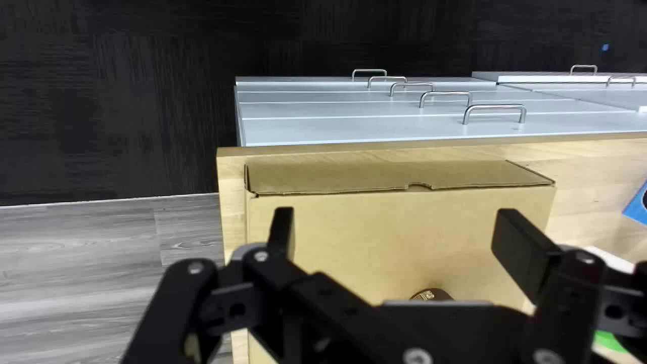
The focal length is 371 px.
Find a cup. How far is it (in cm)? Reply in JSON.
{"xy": [433, 293], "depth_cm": 38.4}
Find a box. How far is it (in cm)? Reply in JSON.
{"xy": [373, 228], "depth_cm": 35.1}
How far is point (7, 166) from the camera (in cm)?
108.1
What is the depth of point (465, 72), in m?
1.355
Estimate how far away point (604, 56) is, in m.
1.481
